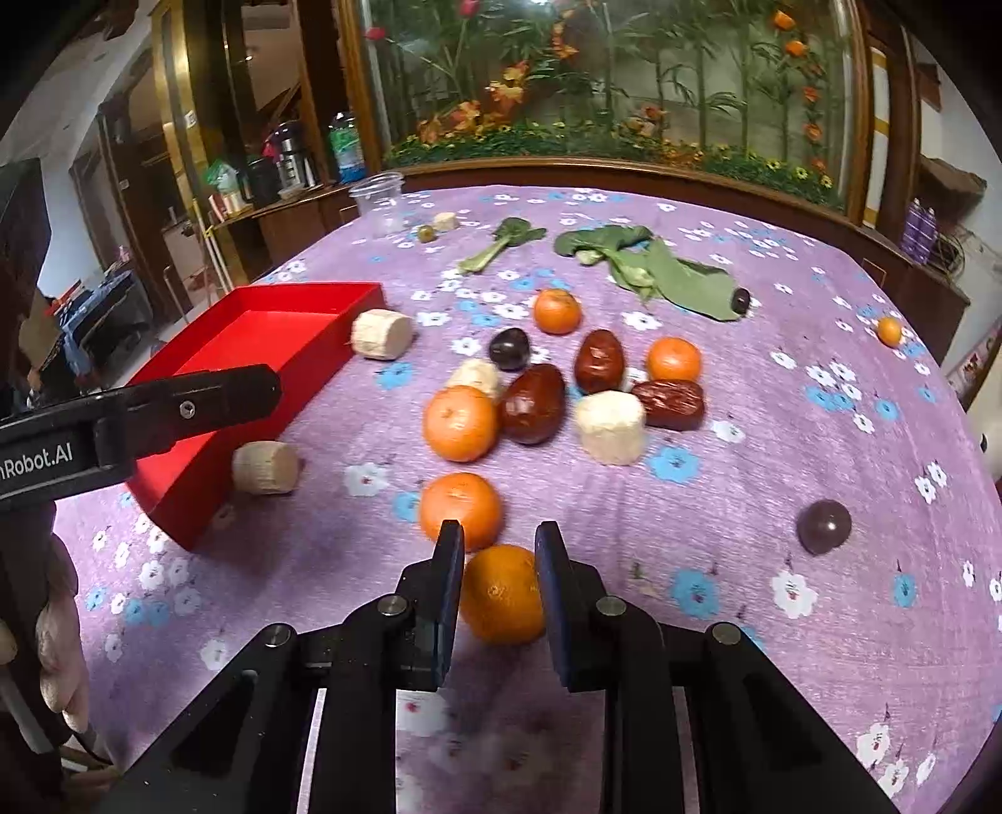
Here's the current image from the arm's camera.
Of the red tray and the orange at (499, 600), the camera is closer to the orange.
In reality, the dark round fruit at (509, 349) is 0.025 meters wide.
